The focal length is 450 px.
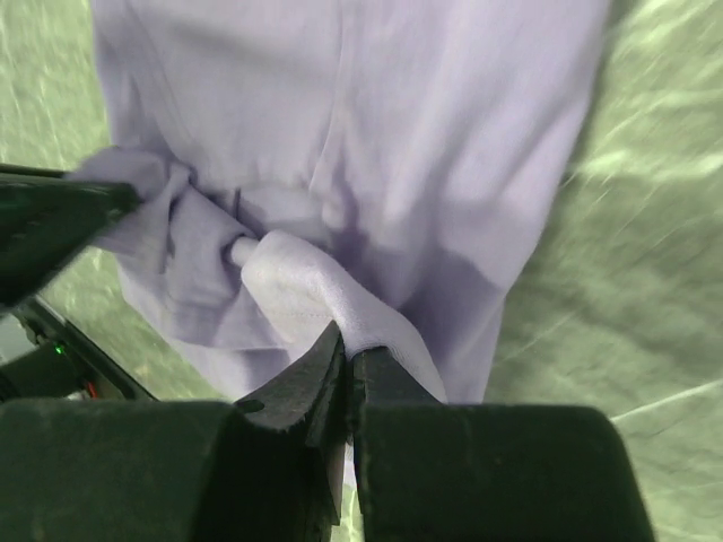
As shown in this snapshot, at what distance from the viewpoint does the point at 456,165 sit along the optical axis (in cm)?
14.9

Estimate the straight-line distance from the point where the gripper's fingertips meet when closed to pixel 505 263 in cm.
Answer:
5.7

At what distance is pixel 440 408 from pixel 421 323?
0.150 metres

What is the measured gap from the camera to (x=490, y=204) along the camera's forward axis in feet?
0.492

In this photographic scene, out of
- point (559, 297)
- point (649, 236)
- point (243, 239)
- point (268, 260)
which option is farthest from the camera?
point (243, 239)

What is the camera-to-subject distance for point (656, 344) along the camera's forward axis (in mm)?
147

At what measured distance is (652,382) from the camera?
152mm

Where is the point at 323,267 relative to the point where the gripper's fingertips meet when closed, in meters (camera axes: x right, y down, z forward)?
(-0.011, -0.019, 0.007)

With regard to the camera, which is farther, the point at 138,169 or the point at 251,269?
the point at 138,169

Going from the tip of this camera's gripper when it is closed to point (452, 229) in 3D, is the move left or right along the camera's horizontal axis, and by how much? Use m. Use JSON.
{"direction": "right", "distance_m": 0.035}

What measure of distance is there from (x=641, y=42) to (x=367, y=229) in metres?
0.109

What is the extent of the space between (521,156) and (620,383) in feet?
0.297

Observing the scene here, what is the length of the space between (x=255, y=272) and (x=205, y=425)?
0.516ft

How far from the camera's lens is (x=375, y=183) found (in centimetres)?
17.4

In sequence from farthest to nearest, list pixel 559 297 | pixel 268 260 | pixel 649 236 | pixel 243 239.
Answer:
pixel 243 239 → pixel 268 260 → pixel 559 297 → pixel 649 236

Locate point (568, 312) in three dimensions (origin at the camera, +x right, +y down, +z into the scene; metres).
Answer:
(0.071, 0.016, 0.159)

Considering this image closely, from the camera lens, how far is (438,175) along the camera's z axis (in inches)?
6.02

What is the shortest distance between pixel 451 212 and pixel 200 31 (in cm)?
13.2

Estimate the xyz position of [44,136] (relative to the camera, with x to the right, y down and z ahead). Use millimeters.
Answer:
(-242, -99, 326)

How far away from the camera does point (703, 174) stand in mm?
121

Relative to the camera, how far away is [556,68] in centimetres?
12.2

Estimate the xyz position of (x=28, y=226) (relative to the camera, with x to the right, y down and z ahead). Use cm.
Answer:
(-15.7, -2.0, 20.2)

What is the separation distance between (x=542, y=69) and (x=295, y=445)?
122 mm

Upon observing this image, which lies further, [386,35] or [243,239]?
[243,239]

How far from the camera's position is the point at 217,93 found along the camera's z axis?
0.197 m

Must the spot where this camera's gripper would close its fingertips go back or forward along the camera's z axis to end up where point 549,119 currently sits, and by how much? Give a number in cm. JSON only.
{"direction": "back", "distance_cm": 2.0}

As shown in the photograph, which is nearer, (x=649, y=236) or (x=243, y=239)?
(x=649, y=236)
